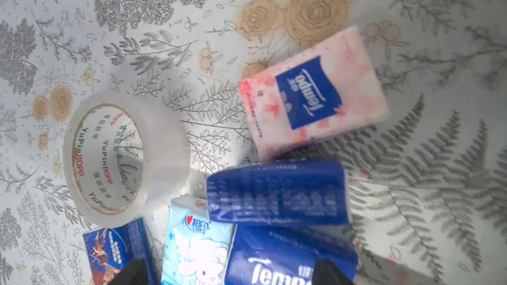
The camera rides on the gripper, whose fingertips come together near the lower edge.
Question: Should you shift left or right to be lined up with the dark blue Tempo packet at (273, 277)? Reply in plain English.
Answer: Going by the photo, right.

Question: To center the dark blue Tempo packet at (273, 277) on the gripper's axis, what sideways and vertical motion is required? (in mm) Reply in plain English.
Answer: Go 26 millimeters right and 44 millimeters down.

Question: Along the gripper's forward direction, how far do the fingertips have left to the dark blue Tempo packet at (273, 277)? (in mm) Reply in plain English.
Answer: 27 millimeters ahead.

